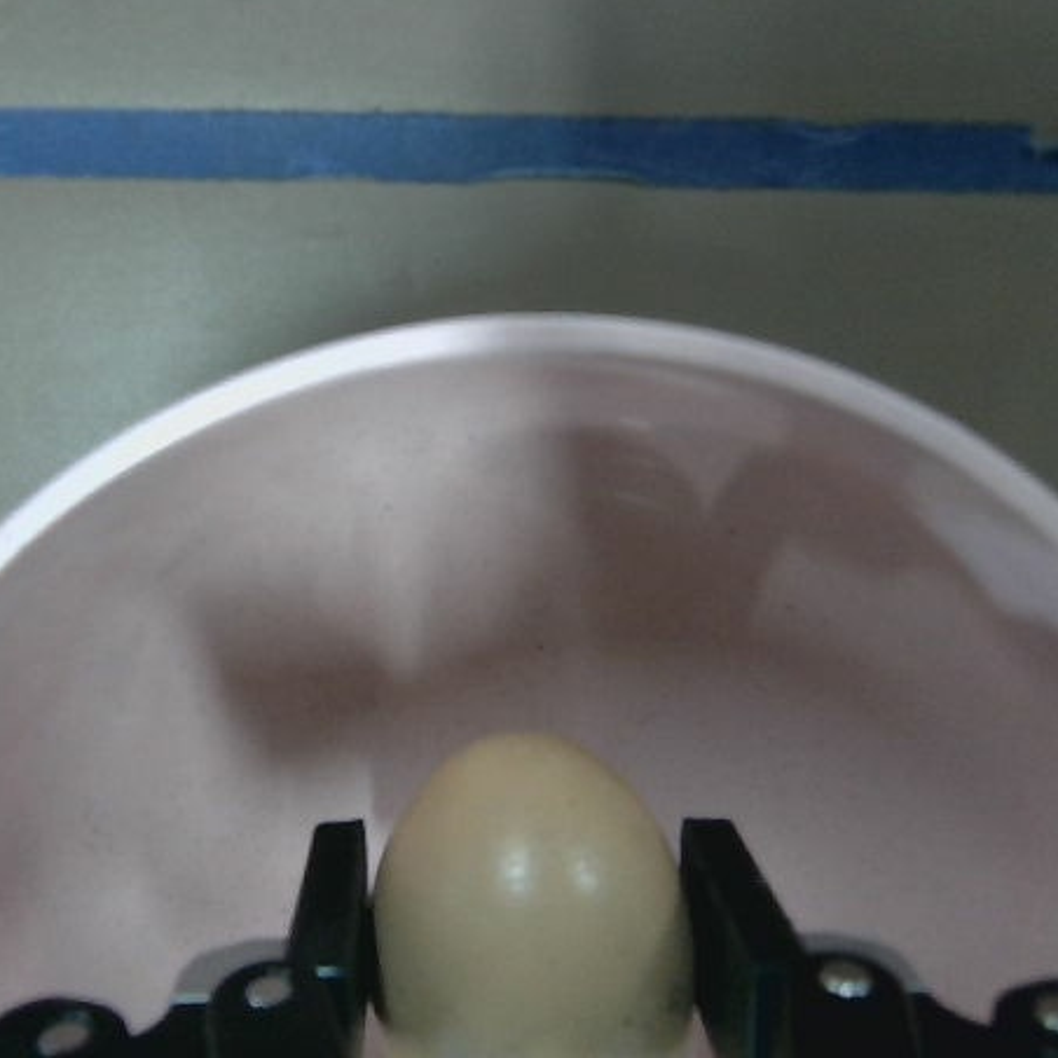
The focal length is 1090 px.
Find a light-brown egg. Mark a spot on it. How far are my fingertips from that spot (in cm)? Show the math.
Where the fingertips would meet: pixel (521, 889), depth: about 16.0 cm
Light-brown egg: pixel (530, 883), depth: about 13.3 cm
Forward = object depth - fingertip depth = 13.3 - 16.0 = -2.7 cm
Right of the fingertips: about -0.1 cm
Down from the fingertips: about -1.0 cm
Distance = sqrt(forward^2 + right^2 + down^2) = sqrt((-2.7)^2 + (-0.1)^2 + (-1.0)^2) = 2.9 cm
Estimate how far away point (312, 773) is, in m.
0.175
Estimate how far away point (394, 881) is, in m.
0.143
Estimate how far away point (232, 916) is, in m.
0.177
